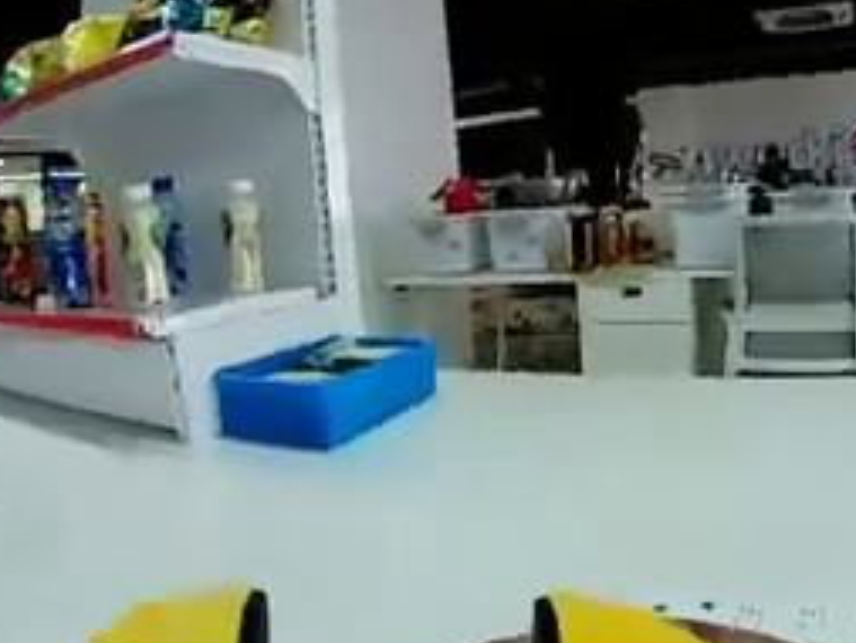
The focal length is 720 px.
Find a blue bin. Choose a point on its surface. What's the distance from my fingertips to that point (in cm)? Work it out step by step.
Where the fingertips would meet: at (475, 543), depth ≈ 12.8 cm
Blue bin: at (326, 411), depth ≈ 82.5 cm
Ahead = object depth - fingertip depth = 82.5 - 12.8 = 69.7 cm
Right of the fingertips ≈ -11.6 cm
Down from the fingertips ≈ 13.2 cm
Straight-line distance = √(ahead² + right² + down²) = √(69.7² + (-11.6)² + 13.2²) = 71.9 cm
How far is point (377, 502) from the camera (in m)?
0.658
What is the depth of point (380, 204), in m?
3.138
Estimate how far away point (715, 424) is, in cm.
76.8
